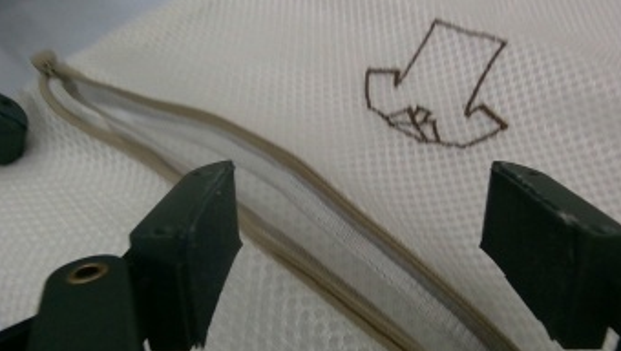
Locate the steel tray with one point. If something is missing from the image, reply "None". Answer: None
Checking: how far is the arrow from my camera right now? If something is missing from the image, reply "None". Answer: about 6.6 in
